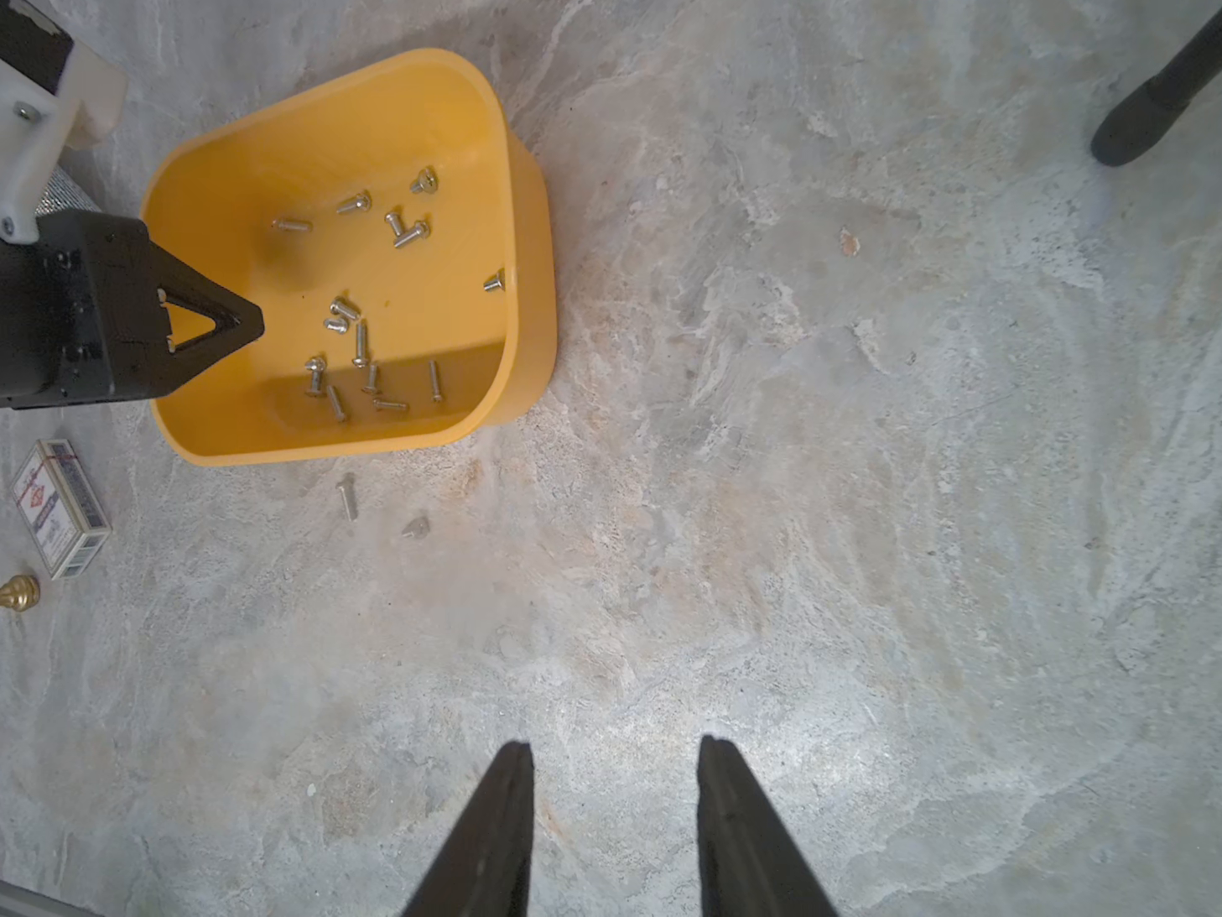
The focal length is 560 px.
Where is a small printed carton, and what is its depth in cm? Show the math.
Location: (59, 508)
Endpoints: (32, 448), (87, 565)
Size in pixels = √((87 - 32)² + (565 - 448)²) = 129 px
Real size ≈ 10.2 cm
Depth = focal length × real size / size in pixels = 560 × 10.2 / 129 = 44.3 cm
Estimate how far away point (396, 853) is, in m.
0.356
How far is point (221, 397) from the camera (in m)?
0.362
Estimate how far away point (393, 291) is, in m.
0.340
